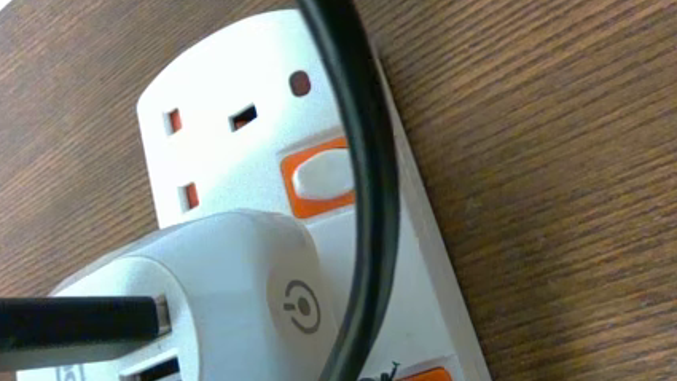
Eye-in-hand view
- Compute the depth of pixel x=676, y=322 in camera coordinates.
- 101 mm
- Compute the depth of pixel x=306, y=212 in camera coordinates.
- 116 mm
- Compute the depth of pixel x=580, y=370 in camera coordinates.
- 110 mm
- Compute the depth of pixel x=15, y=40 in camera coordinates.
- 262 mm
